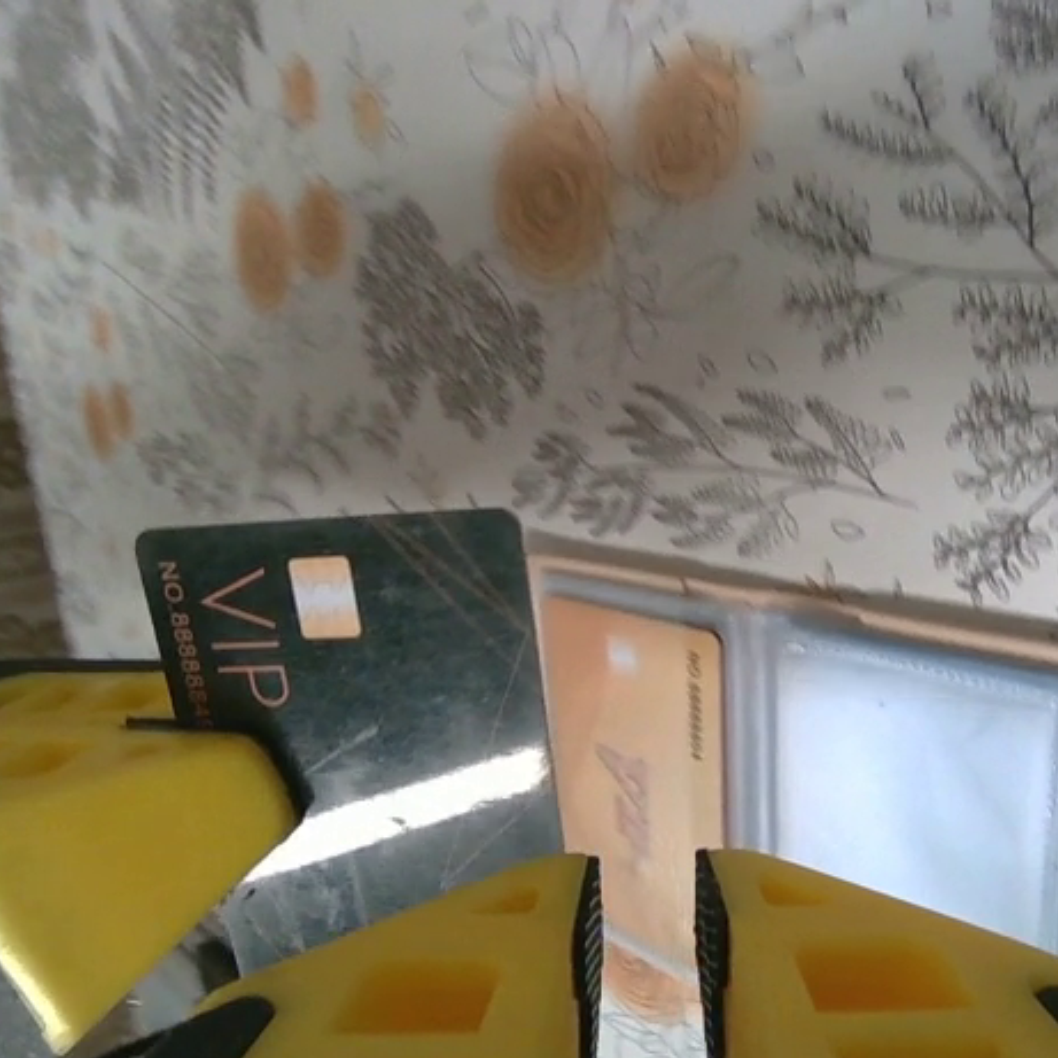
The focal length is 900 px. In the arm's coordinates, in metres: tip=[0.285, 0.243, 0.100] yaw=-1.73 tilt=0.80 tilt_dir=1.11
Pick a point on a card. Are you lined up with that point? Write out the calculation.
Card: at (634, 678)
Where the gripper would land if it went straight down: (985, 678)
Gap right in the picture ≈ -0.079 m
Gap up in the picture ≈ -0.018 m
Picture right, in the arm's axes = (cos(yaw), sin(yaw)) = (cos(-1.73), sin(-1.73)) = (-0.159, -0.987)
Picture up, in the arm's axes = (-sin(yaw), cos(yaw)) = (0.987, -0.159)
Move = gap right · picture right + gap up · picture up = -0.079 · (-0.159, -0.987) + (-0.018) · (0.987, -0.159) = (-0.005, 0.081) m
New position = tip + move = (0.285, 0.243) + (-0.005, 0.081) = (0.280, 0.324) m
Length of the move = √((-0.005)² + 0.081²) = 0.081 m
Lined up (within 0.02 m)? 0.081 ≥ 0.02, so no
